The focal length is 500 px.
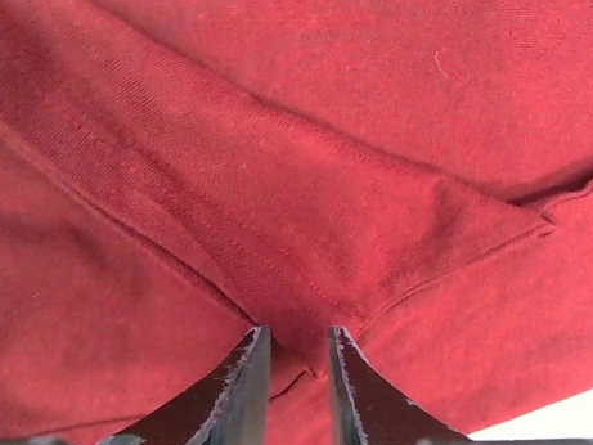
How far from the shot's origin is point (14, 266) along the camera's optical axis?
5.83 inches

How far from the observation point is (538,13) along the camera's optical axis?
6.12 inches

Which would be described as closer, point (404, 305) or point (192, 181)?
point (192, 181)

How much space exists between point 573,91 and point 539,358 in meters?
0.11

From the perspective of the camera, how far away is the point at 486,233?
171mm

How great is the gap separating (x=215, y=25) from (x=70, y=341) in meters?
0.10

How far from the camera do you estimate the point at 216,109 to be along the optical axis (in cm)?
14.3

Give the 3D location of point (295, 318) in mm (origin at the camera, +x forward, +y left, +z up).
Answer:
(171, 0, -33)

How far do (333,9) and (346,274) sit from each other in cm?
8.2

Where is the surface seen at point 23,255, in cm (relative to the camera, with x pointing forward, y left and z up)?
(14.7, 7.8, -1.0)

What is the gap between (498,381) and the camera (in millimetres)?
202

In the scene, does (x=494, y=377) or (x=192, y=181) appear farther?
(x=494, y=377)

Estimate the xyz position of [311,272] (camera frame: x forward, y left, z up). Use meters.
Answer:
(0.168, -0.005, -0.017)

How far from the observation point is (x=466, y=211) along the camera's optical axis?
16.7 cm

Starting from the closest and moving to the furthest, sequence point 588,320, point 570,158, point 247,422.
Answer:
1. point 247,422
2. point 570,158
3. point 588,320

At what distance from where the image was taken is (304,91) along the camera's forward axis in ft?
0.49

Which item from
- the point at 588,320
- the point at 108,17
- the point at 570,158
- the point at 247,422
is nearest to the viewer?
the point at 247,422

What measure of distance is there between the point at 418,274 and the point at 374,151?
0.154 feet

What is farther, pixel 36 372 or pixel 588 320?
pixel 588 320

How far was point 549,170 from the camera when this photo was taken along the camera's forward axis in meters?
0.17

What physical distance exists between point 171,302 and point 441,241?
0.09 m

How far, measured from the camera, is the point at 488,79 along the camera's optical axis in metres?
0.16

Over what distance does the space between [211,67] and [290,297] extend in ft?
0.25
